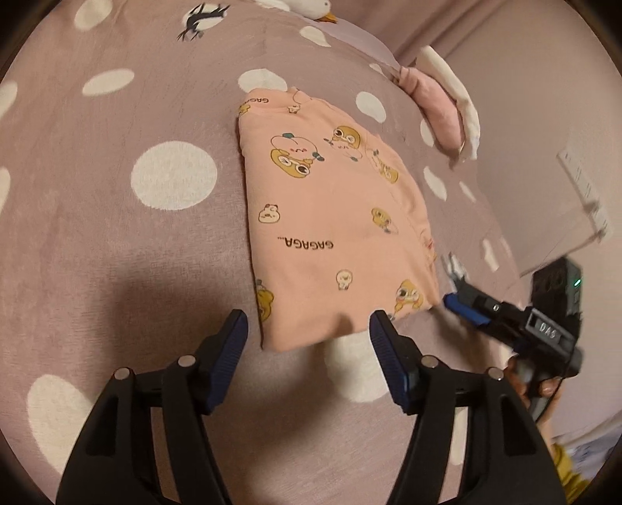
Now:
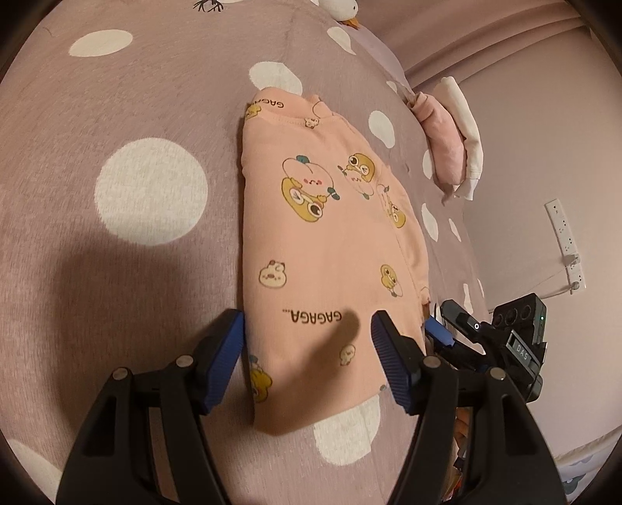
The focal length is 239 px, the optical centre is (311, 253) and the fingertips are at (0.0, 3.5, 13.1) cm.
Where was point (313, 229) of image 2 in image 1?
[302, 183]
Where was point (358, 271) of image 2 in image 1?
[347, 212]
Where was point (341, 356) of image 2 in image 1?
[338, 280]
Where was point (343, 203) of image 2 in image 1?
[329, 163]
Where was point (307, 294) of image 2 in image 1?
[299, 227]
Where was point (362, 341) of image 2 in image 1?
[358, 269]
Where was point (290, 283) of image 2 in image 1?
[283, 219]
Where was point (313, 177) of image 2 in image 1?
[299, 147]
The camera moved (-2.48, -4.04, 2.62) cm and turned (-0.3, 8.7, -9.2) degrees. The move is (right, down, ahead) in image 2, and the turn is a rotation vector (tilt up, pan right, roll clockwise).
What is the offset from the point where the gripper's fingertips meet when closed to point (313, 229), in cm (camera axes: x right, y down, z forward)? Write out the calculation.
In image 1: (302, 183)
Lens distortion: too large to triangulate
Depth by eye ≈ 13.7 cm
Right of the camera = (x - centre x) × depth / focal length = (313 - 311) × 13.7 / 239 = 0.1 cm
Down from the camera = (y - centre y) × depth / focal length = (229 - 253) × 13.7 / 239 = -1.4 cm
From the fingertips = (right, down, depth) - fingertips = (0.1, -1.4, 13.7) - (0.0, 3.5, 13.1) = (0.1, -4.9, 0.6) cm
Between the fingers? no
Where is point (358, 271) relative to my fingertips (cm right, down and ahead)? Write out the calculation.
In image 1: (347, 212)
Lens distortion: small
Without the rotation = (347, 212) rotated by (0.3, -8.7, 9.2) degrees = (317, 215)
Shift in y = 215 - 271 = -56 px
Pixels from centre = 215 - 253 = -38 px
Depth = (focal length × move down - pixels from centre × move ahead) / shift = (239 × (-4.04) - (-38) × 2.62) / (-56) = (-965.56 - (-99.56)) / (-56) = -866 / (-56) = 15.5 cm
Right of the camera = (x - centre x) × depth / focal length = (358 - 311) × 15.5 / 239 = 3.0 cm
Down from the camera = (y - centre y) × depth / focal length = (271 - 253) × 15.5 / 239 = 1.2 cm
From the fingertips = (right, down, depth) - fingertips = (3.0, 1.2, 15.5) - (0.0, 3.5, 13.1) = (3.0, -2.3, 2.4) cm
Between the fingers? no
